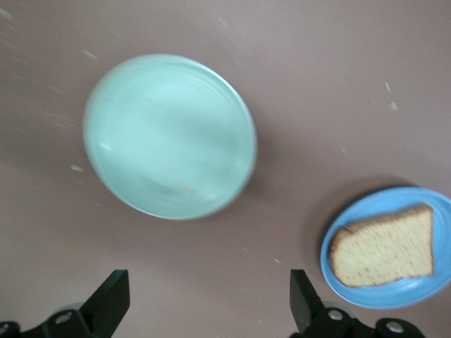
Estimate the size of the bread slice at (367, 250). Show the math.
Actual size ≈ 14.0 cm
Opposite edges: (330, 258), (432, 238)
Apparent size = √((432 - 330)² + (258 - 238)²) = 104 px
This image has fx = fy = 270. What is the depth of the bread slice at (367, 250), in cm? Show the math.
Depth = focal length · actual size / apparent size = 270 · 14.0 / 104 = 36.3 cm
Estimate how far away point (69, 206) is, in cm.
38.9
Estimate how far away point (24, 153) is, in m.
0.360
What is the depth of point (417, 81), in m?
0.318
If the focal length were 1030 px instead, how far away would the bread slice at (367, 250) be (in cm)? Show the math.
Depth = focal length · actual size / apparent size = 1030 · 14.0 / 104 = 138.7 cm
